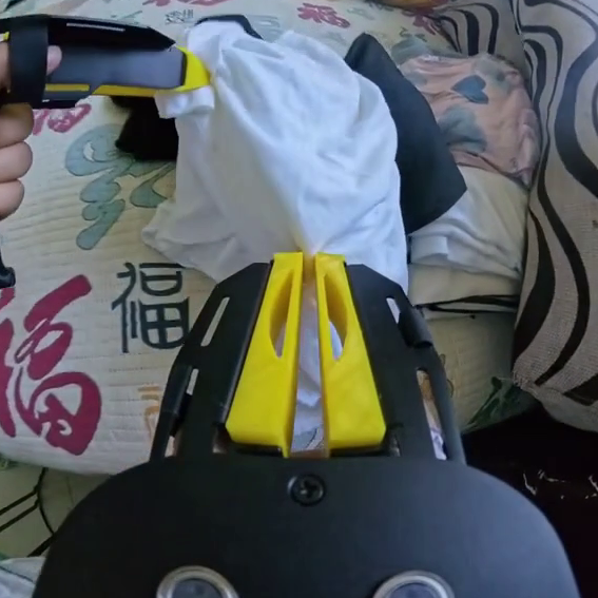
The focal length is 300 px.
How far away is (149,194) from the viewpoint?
31.3 centimetres

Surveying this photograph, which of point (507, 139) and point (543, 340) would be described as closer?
point (543, 340)

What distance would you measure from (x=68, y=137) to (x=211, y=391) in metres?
0.459

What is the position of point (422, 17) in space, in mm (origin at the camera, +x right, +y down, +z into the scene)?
(401, -910, 633)

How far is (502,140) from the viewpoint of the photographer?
29.7cm

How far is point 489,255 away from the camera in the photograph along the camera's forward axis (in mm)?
287

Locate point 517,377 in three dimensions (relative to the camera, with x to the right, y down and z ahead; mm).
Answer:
(228, 89, 258)

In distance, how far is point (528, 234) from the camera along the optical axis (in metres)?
0.279

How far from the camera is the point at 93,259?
28.2cm

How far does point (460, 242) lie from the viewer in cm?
28.5

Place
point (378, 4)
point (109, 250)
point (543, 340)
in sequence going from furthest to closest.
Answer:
point (378, 4), point (109, 250), point (543, 340)

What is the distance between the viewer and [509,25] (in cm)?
40.8

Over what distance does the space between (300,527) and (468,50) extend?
100.3 cm

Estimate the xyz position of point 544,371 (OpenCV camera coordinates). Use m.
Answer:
(0.235, 0.078, 0.224)

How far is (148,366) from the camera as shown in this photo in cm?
26.9

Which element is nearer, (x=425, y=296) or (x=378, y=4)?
(x=425, y=296)

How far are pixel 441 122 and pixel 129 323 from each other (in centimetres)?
45.4

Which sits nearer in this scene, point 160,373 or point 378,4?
point 160,373

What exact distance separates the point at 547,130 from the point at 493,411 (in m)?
0.398

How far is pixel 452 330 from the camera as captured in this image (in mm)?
355

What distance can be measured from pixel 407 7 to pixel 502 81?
65.6 centimetres

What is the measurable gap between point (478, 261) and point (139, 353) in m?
0.369

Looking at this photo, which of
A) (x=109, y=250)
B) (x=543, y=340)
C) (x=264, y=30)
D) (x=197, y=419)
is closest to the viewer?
(x=197, y=419)
